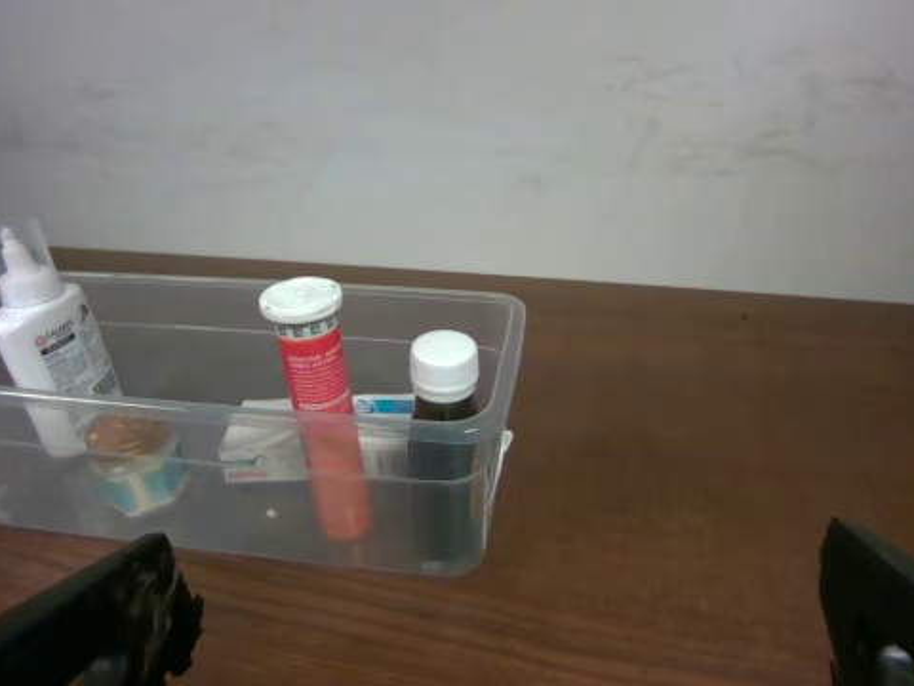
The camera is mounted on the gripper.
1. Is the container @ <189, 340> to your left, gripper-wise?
Yes.
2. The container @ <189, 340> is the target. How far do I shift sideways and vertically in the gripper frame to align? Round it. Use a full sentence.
The alignment correction needed for the container @ <189, 340> in the tool frame is 19 centimeters to the left and 10 centimeters down.
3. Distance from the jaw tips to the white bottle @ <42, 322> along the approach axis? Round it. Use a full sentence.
The fingertips would draw level with the white bottle @ <42, 322> after a forward move of 25 centimeters.
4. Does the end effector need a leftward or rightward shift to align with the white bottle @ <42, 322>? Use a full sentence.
To line up with the white bottle @ <42, 322>, the gripper must shift left.
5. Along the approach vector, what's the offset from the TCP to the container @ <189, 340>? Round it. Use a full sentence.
For the fingertips to be even with the container @ <189, 340>, the arm must advance 29 centimeters.
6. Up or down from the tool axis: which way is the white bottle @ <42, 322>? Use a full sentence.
For pointing at the white bottle @ <42, 322>, the required vertical shift in the gripper's own frame is down.
